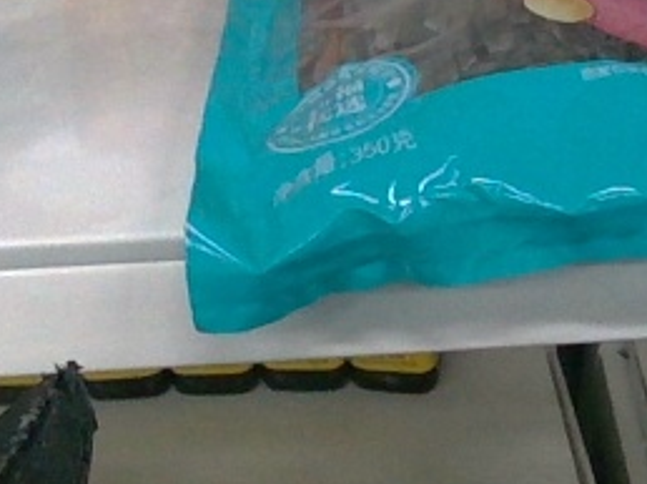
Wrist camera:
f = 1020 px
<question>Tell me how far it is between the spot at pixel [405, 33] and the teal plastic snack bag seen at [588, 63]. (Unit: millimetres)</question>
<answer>64 millimetres</answer>
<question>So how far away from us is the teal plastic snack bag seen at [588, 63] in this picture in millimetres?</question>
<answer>251 millimetres</answer>
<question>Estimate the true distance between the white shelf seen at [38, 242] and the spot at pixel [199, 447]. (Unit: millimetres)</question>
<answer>392 millimetres</answer>
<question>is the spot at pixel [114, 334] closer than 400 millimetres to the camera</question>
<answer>yes</answer>
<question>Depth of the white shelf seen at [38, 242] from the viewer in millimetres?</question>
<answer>271 millimetres</answer>
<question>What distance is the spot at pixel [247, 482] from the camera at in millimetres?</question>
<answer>614 millimetres</answer>
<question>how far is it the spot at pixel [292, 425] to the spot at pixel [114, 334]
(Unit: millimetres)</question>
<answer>394 millimetres</answer>
